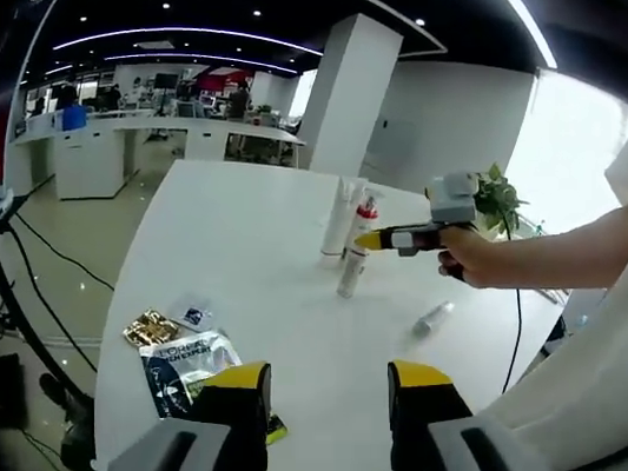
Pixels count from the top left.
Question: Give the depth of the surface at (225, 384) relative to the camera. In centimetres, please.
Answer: 8.1 centimetres

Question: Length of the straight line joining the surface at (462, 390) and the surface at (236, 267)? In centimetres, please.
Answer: 42.1 centimetres

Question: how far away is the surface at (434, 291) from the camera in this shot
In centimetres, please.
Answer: 50.6 centimetres

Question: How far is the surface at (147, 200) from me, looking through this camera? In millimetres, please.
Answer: 2070 millimetres

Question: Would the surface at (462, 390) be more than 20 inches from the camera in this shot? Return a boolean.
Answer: false

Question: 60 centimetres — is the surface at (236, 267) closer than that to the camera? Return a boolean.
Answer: true

